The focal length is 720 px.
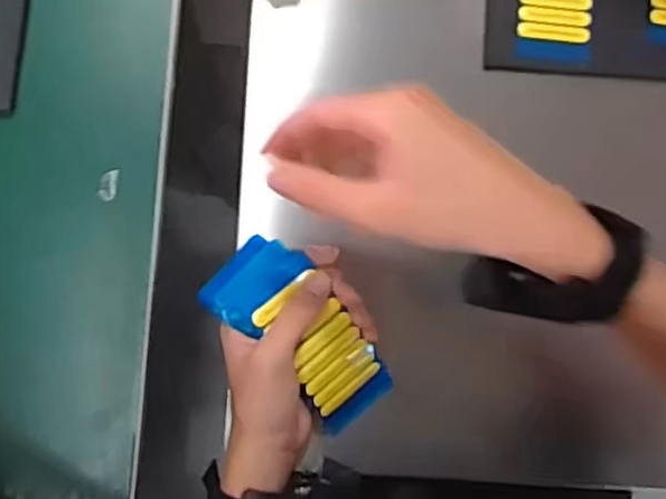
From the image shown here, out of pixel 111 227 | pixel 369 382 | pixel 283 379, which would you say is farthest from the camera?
pixel 111 227

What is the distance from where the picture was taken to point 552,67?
21.28 inches

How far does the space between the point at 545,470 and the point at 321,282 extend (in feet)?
0.985

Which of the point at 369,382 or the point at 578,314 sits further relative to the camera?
the point at 369,382

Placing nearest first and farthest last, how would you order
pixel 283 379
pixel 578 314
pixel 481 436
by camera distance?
pixel 578 314
pixel 283 379
pixel 481 436

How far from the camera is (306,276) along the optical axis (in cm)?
45.9

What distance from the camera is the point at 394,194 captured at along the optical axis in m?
0.353

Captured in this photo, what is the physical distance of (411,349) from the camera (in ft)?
2.159

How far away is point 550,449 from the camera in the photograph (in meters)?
0.626

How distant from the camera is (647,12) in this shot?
54.1cm

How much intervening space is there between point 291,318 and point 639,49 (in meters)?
0.325

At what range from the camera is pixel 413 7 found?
0.772 metres

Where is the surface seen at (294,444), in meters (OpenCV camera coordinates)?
(-0.025, 0.130, 0.477)

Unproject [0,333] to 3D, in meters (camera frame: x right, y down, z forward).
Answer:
(-0.250, 0.064, 0.529)

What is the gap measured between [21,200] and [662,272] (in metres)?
0.421

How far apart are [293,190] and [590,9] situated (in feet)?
0.998

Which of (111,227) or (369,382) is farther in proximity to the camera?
(111,227)

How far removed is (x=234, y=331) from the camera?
0.466m

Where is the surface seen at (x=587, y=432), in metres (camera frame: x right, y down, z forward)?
(0.216, 0.156, 0.627)

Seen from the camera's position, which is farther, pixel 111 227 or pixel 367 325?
pixel 111 227

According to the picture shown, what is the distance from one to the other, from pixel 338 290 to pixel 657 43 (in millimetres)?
300

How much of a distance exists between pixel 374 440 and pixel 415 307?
0.126 meters

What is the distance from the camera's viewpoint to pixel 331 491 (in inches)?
19.42
